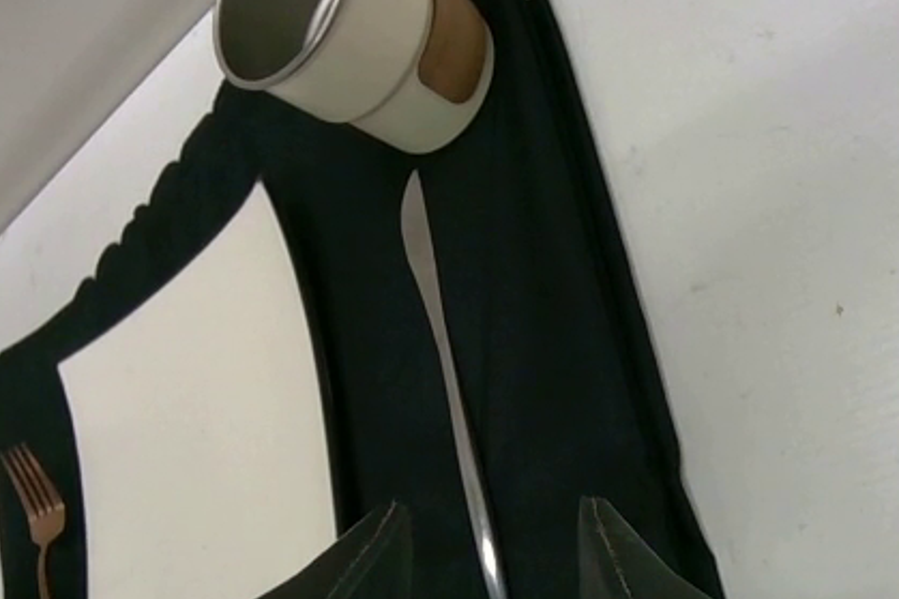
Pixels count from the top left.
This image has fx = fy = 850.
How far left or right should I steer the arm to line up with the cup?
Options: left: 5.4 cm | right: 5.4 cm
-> left: 5.4 cm
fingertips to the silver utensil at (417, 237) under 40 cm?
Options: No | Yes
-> Yes
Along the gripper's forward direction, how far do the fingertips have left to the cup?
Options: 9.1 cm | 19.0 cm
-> 19.0 cm
